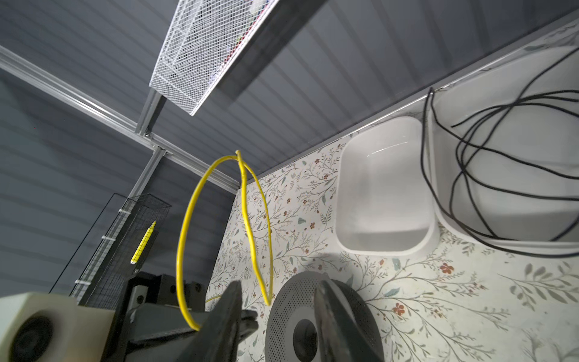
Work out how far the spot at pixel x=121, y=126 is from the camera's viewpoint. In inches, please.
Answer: 30.4in
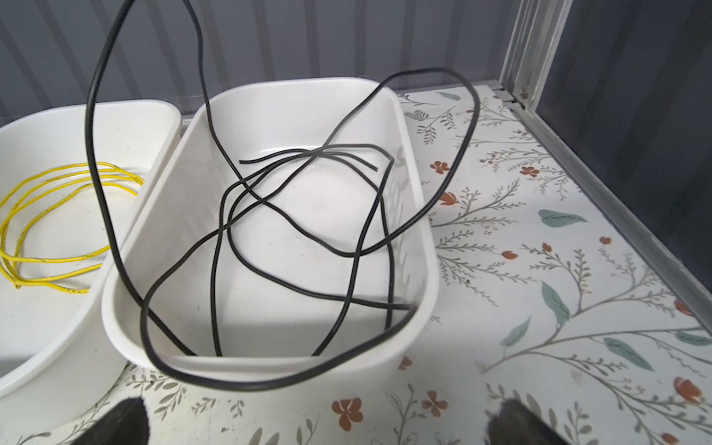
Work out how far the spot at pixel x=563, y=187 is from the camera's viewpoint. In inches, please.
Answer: 12.2in
